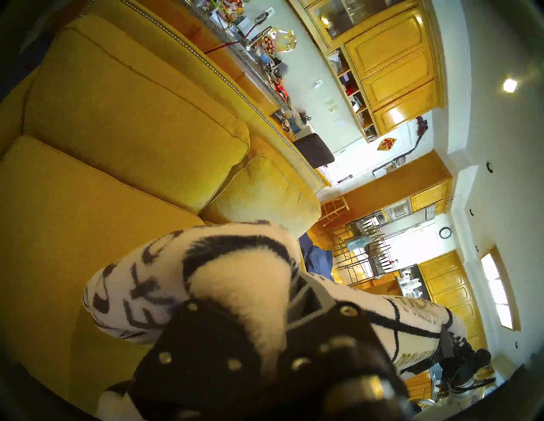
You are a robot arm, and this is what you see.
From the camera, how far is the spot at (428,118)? From the viewpoint of this photo, the spot at (428,118) is 263.3cm away.
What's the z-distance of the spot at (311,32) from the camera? The distance from the camera to the spot at (311,32) is 145.0cm.
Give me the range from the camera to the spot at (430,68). Measured from the camera, the spot at (430,68) is 170.2cm away.
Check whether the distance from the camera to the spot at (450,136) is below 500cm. Yes
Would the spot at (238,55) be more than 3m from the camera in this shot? No
